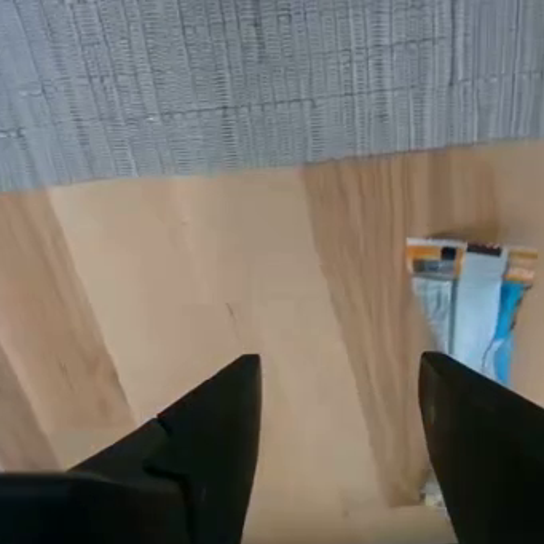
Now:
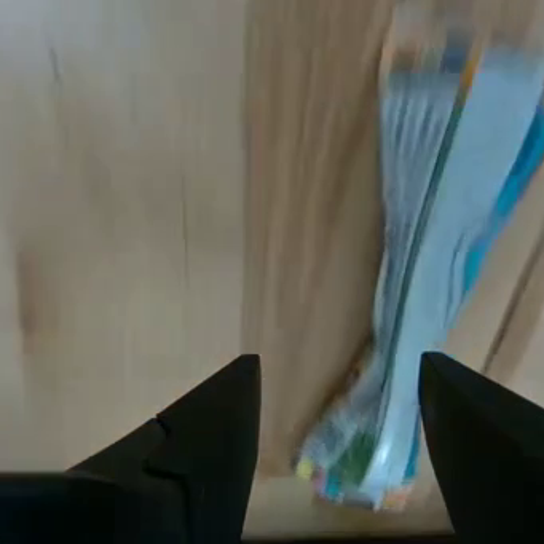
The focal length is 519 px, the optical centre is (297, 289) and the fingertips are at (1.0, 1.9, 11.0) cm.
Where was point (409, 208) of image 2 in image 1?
[441, 332]
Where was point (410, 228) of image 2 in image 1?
[445, 342]
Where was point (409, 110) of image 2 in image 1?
[431, 288]
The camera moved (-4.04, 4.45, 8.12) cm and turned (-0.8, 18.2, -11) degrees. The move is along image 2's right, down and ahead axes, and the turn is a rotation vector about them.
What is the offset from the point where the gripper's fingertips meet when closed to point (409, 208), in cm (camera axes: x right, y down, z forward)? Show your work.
Match in image 1: (441, 332)
Lens distortion: small
With the camera's turn undone = (441, 332) rotated by (0.8, -18.2, 11) degrees = (264, 334)
Parallax in x = 264 − 409 = -145 px
Pixels from centre = 264 − 297 = -33 px
Depth = (focal length × move right − pixels from centre × move ahead) ÷ parallax = (519 × (-4.04) − (-33) × 8.12) ÷ (-145) = (-2096.76 − (-267.96)) ÷ (-145) = -1828.8 ÷ (-145) = 12.6 cm
Right of the camera = (x − centre x) × depth ÷ focal length = (409 − 297) × 12.6 ÷ 519 = 2.7 cm
Down from the camera = (y − centre y) × depth ÷ focal length = (208 − 289) × 12.6 ÷ 519 = -2.0 cm
From the fingertips = (right, down, depth) − fingertips = (2.7, -2.0, 12.6) − (1.0, 1.9, 11.0) = (1.7, -3.9, 1.6) cm
Would closing now pinch that exact spot? no
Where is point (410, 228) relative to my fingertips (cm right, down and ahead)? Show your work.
Match in image 1: (445, 342)
Lens distortion: small
With the camera's turn undone = (445, 342) rotated by (0.8, -18.2, 11) degrees = (266, 344)
Parallax in x = 266 − 410 = -144 px
Pixels from centre = 266 − 297 = -31 px
Depth = (focal length × move right − pixels from centre × move ahead) ÷ parallax = (519 × (-4.04) − (-31) × 8.12) ÷ (-144) = (-2096.76 − (-251.72)) ÷ (-144) = -1845.04 ÷ (-144) = 12.8 cm
Right of the camera = (x − centre x) × depth ÷ focal length = (410 − 297) × 12.8 ÷ 519 = 2.8 cm
Down from the camera = (y − centre y) × depth ÷ focal length = (228 − 289) × 12.8 ÷ 519 = -1.5 cm
From the fingertips = (right, down, depth) − fingertips = (2.8, -1.5, 12.8) − (1.0, 1.9, 11.0) = (1.8, -3.4, 1.8) cm
Would closing now pinch that exact spot? no
